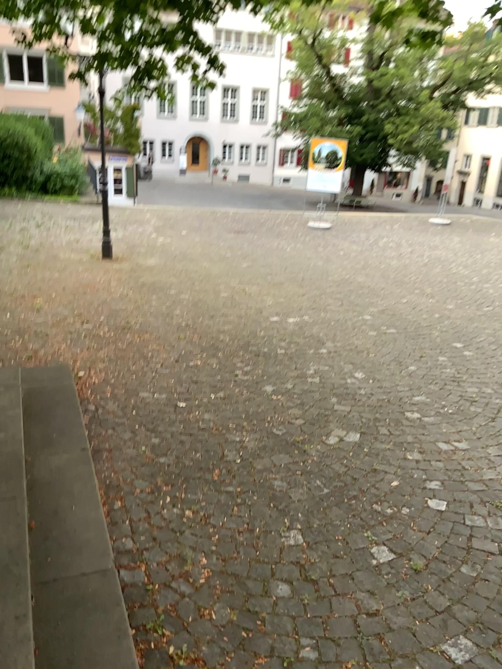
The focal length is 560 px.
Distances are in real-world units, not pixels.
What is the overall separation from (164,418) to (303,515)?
4.17 ft

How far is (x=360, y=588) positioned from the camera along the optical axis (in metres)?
2.27

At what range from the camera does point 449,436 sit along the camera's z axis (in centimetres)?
354

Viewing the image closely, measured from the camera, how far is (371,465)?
318 centimetres

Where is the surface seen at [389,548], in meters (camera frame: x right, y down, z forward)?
(0.62, 0.97, 2.50)

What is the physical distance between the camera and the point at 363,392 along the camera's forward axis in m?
4.21

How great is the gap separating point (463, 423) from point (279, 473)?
1.43m

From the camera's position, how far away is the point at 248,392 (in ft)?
13.4

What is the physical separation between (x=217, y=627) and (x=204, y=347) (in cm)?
310

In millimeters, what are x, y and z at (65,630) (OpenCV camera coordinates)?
(-640, 1019, 1908)

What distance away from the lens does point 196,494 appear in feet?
9.32

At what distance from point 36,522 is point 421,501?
185cm

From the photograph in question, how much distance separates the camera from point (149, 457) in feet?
10.4

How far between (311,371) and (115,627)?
288 cm

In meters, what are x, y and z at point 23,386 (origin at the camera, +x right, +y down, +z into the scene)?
(-1.41, 0.33, 3.43)

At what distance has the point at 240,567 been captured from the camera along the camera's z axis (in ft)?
7.74

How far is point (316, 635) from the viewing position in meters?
2.04

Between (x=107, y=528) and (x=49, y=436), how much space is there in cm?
81
